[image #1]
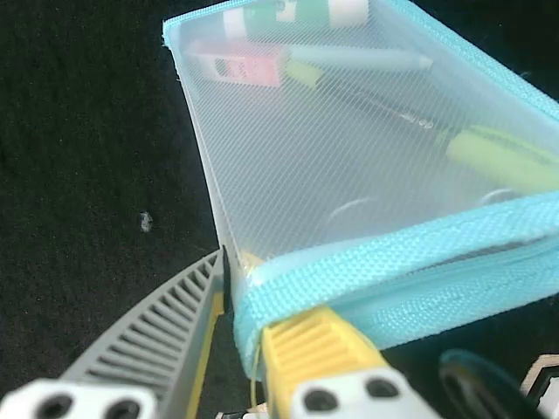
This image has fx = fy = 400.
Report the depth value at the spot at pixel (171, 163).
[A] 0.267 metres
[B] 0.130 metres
A
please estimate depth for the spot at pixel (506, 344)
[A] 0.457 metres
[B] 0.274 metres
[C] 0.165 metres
B
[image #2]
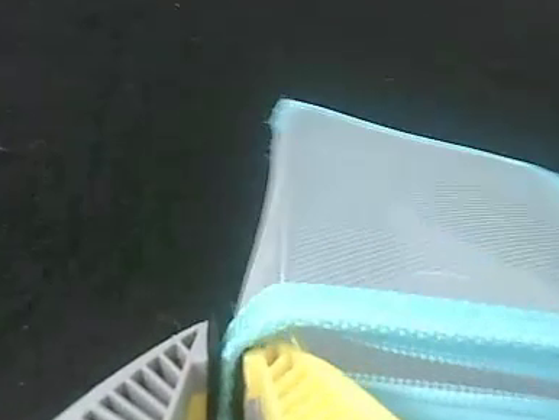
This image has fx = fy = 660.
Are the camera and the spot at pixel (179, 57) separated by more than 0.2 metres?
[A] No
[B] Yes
B
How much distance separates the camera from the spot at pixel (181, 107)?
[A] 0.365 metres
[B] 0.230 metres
A
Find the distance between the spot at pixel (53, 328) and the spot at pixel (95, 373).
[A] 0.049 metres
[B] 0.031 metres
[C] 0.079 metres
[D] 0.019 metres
B
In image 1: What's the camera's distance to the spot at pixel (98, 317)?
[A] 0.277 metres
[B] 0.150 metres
A
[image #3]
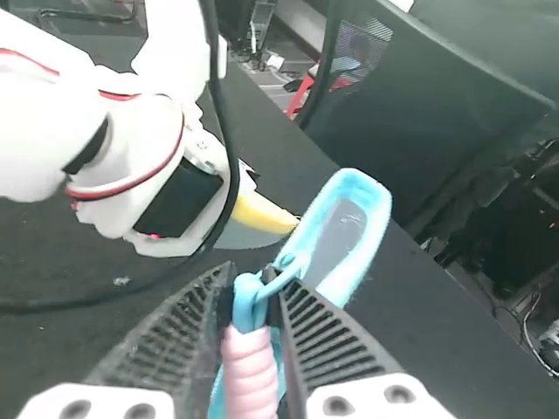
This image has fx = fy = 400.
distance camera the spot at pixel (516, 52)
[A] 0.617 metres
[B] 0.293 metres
A
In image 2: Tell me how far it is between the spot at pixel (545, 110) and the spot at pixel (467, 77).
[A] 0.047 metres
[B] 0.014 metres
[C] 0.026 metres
A
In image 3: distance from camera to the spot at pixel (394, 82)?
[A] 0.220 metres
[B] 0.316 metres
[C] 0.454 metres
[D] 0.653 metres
D
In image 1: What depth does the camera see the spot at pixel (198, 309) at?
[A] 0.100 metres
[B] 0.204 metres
A
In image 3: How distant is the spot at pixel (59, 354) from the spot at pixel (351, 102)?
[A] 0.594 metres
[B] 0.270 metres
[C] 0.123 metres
A
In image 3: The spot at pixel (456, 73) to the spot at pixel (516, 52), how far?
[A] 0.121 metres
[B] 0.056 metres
A
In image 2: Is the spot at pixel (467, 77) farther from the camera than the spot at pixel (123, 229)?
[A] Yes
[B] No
A
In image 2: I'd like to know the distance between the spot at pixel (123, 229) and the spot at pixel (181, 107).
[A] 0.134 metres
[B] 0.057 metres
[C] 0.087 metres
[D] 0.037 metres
C
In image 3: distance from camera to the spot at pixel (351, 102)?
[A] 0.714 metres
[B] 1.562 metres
A
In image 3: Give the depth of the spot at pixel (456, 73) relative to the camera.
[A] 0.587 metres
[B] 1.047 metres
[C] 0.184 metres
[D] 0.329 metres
A
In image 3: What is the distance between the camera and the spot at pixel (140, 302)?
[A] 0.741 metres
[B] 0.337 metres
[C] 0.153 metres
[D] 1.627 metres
B
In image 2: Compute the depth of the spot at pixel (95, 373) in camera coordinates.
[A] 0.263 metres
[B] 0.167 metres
A
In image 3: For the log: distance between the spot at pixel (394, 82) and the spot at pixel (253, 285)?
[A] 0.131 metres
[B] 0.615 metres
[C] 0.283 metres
B
